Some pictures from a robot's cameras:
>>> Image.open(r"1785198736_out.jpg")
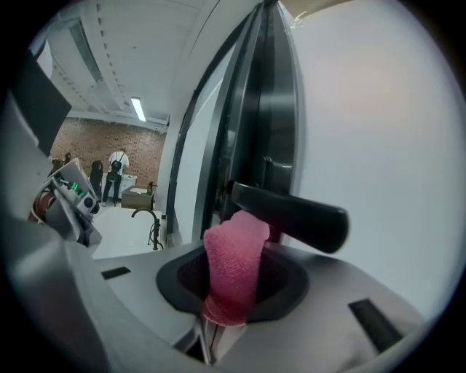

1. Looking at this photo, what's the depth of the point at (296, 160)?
About 0.4 ft
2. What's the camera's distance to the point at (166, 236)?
About 5.4 ft
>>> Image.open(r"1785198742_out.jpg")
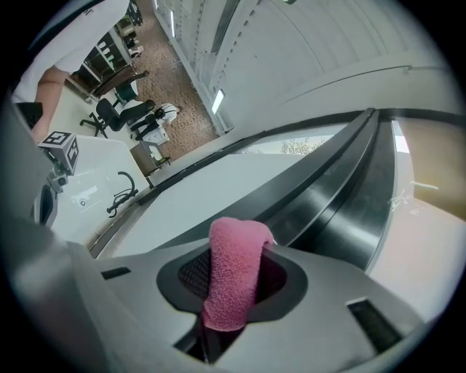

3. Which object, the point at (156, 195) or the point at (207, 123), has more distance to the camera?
The point at (207, 123)
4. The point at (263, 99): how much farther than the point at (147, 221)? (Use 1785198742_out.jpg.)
About 3.1 ft
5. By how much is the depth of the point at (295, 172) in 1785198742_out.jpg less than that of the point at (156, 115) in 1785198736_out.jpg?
8.4 ft
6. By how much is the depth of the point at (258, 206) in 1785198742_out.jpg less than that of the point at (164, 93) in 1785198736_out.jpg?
5.3 ft
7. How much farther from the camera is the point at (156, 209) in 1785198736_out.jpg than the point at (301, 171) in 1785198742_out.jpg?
7.2 ft
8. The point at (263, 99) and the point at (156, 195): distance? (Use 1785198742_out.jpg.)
About 7.9 ft
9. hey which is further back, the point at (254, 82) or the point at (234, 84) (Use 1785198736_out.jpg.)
The point at (234, 84)
